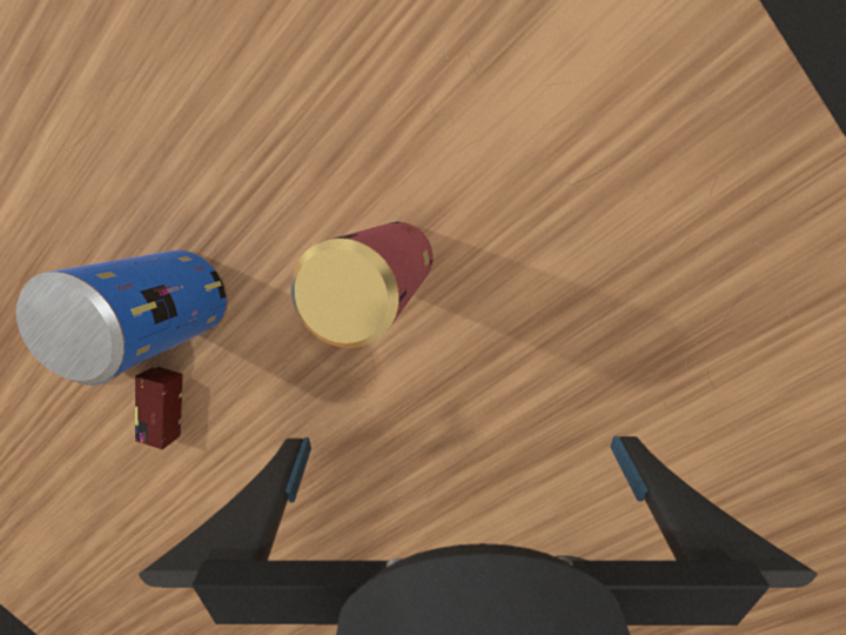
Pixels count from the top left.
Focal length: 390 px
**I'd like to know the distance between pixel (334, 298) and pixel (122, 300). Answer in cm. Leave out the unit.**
16.0

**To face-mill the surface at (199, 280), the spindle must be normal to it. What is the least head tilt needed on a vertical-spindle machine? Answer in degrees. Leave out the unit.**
90

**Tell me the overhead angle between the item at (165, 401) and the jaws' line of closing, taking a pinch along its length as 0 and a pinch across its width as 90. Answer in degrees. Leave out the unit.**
76

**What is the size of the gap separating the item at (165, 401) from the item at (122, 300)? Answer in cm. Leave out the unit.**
4.7

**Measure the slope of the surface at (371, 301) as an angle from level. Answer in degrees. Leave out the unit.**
0

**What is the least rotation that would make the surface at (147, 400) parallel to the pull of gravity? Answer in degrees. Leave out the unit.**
90

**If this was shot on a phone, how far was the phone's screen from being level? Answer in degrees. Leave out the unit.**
19

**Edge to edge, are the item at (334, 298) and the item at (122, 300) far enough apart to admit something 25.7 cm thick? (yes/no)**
No

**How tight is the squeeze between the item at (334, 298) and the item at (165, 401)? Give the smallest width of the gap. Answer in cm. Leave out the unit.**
21.6

